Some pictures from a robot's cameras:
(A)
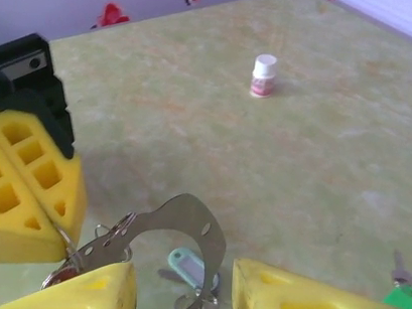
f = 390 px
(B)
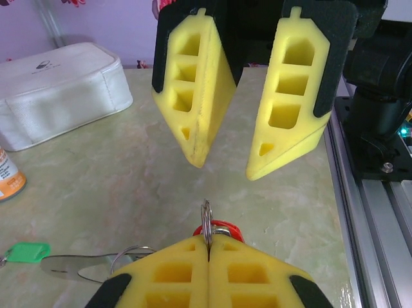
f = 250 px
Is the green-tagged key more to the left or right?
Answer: Left
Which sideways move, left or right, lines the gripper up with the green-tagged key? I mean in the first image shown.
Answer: Right
